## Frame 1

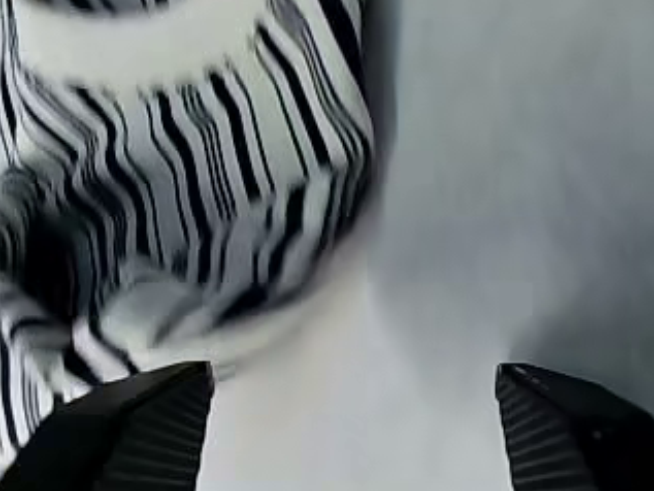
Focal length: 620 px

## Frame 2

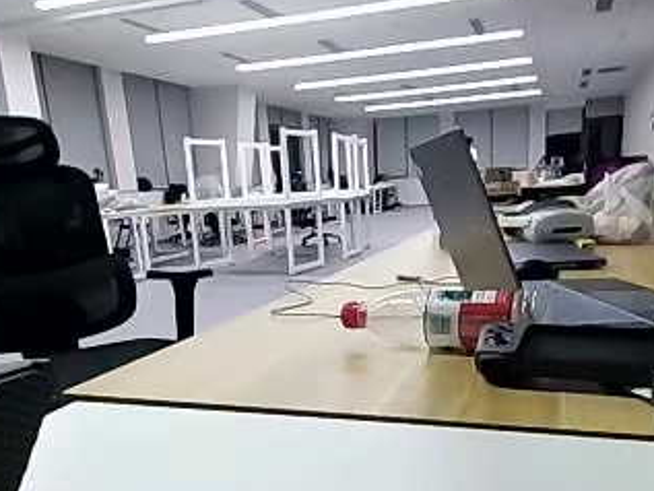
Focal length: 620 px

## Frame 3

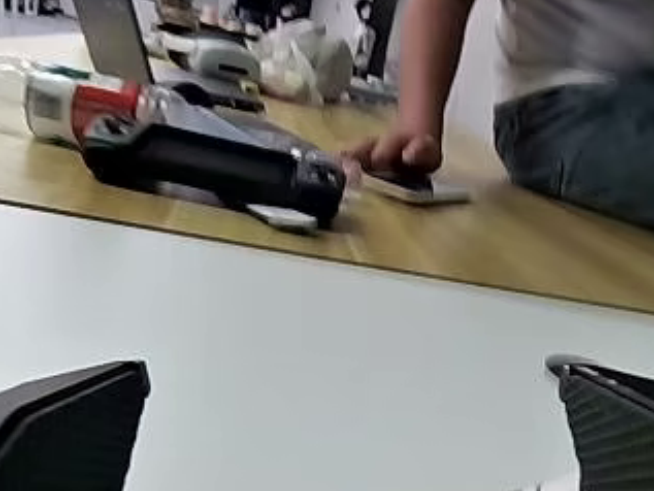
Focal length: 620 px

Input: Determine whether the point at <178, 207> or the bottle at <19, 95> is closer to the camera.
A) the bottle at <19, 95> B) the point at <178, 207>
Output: B) the point at <178, 207>
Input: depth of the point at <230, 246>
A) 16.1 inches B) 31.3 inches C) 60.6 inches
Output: A) 16.1 inches
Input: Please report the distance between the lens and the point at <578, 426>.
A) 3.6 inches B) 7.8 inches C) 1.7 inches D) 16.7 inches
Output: A) 3.6 inches
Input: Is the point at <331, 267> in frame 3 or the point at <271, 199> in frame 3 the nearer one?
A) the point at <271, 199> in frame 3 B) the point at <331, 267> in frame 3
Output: B) the point at <331, 267> in frame 3
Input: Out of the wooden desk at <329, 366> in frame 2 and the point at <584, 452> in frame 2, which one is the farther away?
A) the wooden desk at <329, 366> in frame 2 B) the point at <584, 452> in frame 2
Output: A) the wooden desk at <329, 366> in frame 2
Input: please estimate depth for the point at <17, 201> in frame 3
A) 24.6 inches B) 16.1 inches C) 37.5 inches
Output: B) 16.1 inches
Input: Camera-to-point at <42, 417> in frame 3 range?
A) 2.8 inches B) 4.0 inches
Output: A) 2.8 inches
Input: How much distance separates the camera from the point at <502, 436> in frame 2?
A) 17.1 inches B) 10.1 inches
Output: A) 17.1 inches
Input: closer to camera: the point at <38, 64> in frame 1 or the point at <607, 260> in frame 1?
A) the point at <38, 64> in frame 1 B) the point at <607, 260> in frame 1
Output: B) the point at <607, 260> in frame 1
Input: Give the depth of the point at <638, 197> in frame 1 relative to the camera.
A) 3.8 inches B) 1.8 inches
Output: A) 3.8 inches
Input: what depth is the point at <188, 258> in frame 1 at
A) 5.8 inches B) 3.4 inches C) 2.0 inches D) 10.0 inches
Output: A) 5.8 inches
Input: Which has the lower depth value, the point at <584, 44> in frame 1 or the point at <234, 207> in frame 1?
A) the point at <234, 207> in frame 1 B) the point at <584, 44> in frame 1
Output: B) the point at <584, 44> in frame 1
